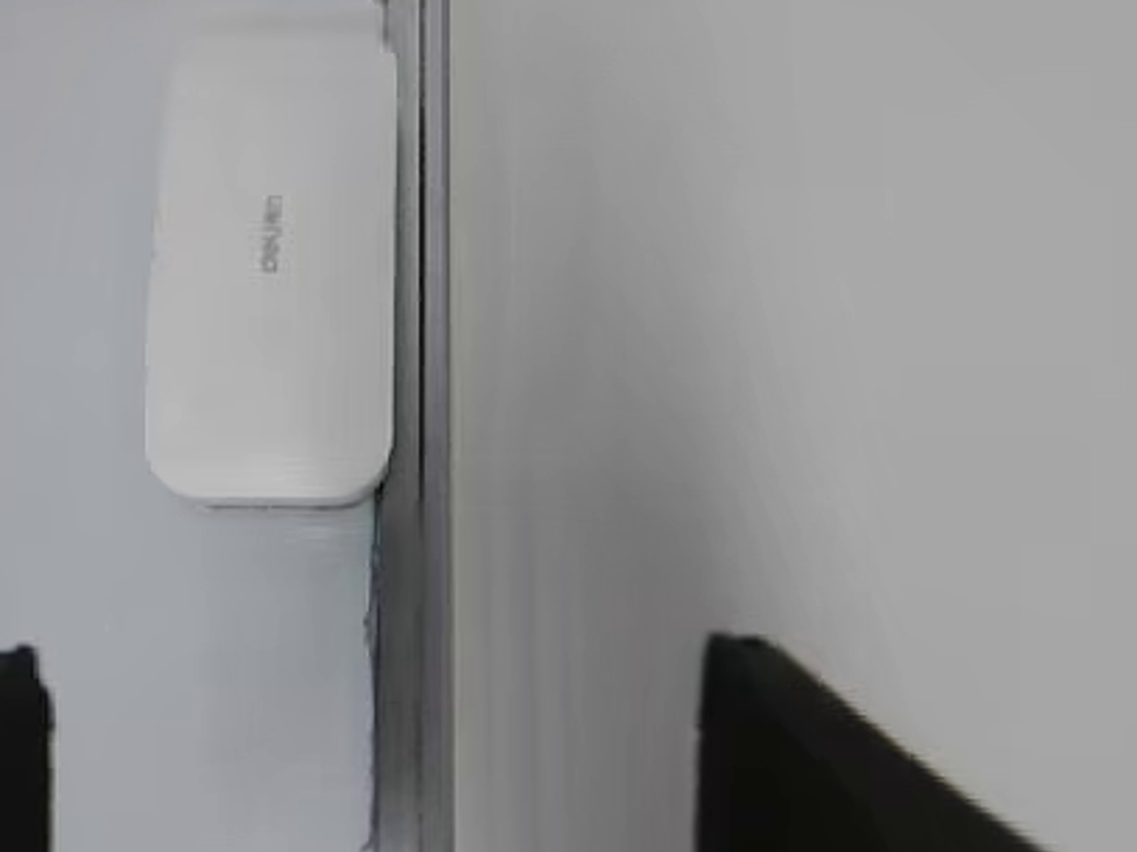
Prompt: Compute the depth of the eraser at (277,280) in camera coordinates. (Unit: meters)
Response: Roughly 0.352 m from the viewpoint.

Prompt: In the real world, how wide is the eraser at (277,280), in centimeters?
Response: Around 6.4 cm, I'd say.

